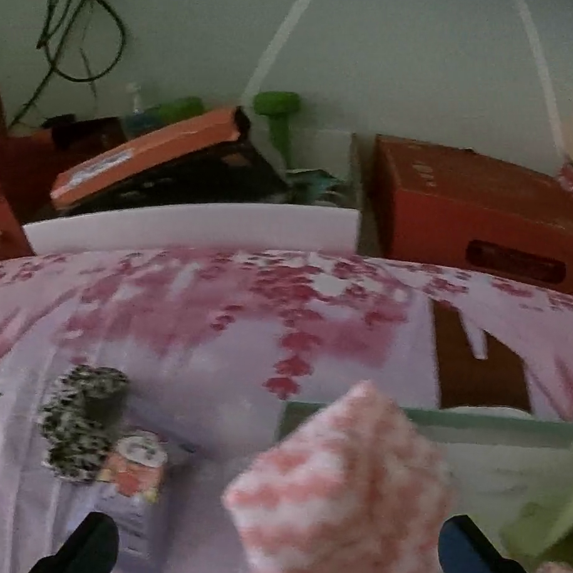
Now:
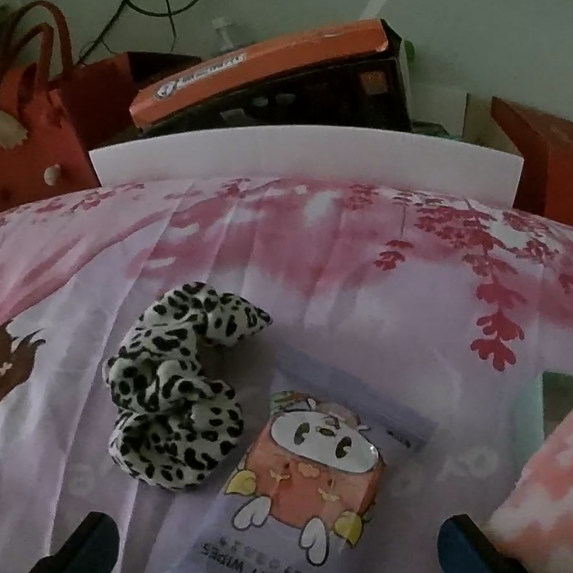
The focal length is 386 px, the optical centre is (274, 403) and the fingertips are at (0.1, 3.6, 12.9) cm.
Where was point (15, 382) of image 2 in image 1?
out of view
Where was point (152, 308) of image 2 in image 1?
[60, 379]
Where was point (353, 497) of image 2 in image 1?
[153, 481]
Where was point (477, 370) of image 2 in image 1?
[265, 400]
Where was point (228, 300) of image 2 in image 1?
[101, 372]
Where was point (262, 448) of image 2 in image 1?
[113, 456]
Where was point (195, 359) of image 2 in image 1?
[83, 410]
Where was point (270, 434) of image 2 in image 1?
[117, 449]
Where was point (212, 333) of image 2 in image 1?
[91, 394]
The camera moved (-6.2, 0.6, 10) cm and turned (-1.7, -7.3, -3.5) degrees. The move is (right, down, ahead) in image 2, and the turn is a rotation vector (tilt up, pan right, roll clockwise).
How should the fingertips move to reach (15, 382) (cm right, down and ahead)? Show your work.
In image 1: out of view, so can't triangulate
Estimated depth ≈ 17.4 cm
Right of the camera ≈ -13.9 cm
Down from the camera ≈ -1.1 cm
Offset = (right, down, depth) - fingertips = (-13.9, -1.1, 17.4) - (0.1, 3.6, 12.9) = (-14.0, -4.7, 4.5) cm
Between the fingers? no
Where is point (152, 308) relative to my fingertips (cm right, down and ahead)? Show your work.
In image 1: (60, 379)
Lens distortion: significant, but it mostly cancels in the depth
With the camera's turn undone = (60, 379) rotated by (1.7, 7.3, 3.5) degrees = (122, 358)
Disparity in y = 358 - 308 = 50 px
Pixels from centre = 358 - 403 = -45 px
Depth = (focal length * move down - pixels from centre * move ahead) / disparity = (386 * 0.6 - (-45) * 10) / 50 = (231.6 - (-450)) / 50 = 681.6 / 50 = 13.6 cm
Right of the camera ≈ -4.6 cm
Down from the camera ≈ -3.5 cm
Offset = (right, down, depth) - fingertips = (-4.6, -3.5, 13.6) - (0.1, 3.6, 12.9) = (-4.7, -7.1, 0.7) cm
Between the fingers? no
